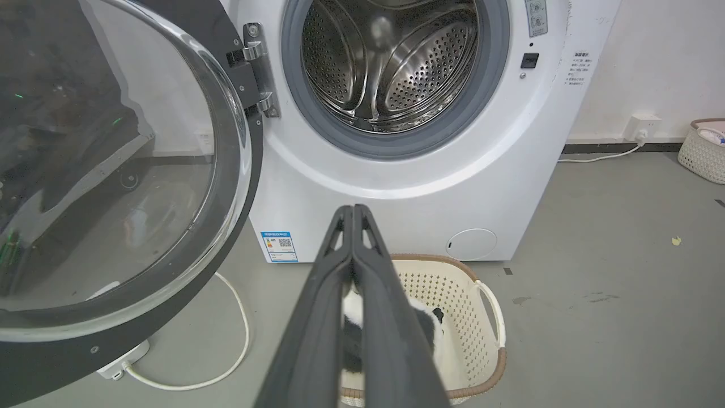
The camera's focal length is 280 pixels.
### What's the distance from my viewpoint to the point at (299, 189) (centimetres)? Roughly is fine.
55

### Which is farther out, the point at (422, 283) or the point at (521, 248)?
point at (521, 248)

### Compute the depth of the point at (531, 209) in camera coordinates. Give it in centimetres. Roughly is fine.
56

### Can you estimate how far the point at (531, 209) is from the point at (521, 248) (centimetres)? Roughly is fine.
23

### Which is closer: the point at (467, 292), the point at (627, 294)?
point at (467, 292)

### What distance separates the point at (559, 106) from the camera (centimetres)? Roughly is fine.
43

